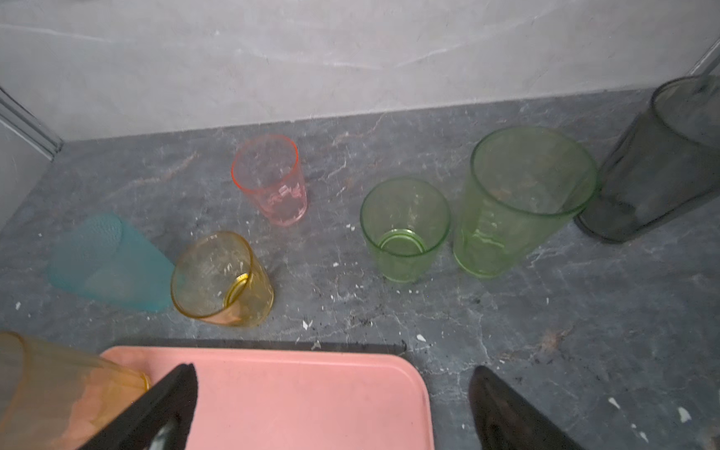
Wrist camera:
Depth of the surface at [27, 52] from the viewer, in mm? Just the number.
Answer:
411
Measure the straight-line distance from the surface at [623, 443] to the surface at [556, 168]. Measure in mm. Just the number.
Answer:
215
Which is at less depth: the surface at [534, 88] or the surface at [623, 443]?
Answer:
surface at [623, 443]
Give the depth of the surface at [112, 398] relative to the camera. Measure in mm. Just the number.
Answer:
244
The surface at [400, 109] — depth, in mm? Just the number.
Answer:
474
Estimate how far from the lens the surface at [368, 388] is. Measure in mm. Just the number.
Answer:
278
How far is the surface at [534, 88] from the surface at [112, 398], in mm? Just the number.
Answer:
662
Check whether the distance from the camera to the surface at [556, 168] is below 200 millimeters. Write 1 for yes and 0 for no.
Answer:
0
